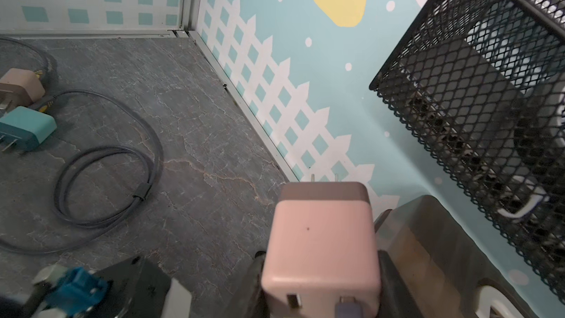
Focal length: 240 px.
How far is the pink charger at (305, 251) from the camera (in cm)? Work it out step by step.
Physical span ≈ 3.9 cm
Opposite edges: (266, 252), (377, 251)
Span in the image = √((377 - 266)² + (252 - 251)²) = 111 px
Depth = focal length · physical span / span in the image = 240 · 3.9 / 111 = 8.4 cm
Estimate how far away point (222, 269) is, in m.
0.343
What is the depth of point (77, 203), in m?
0.307
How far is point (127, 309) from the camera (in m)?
0.103
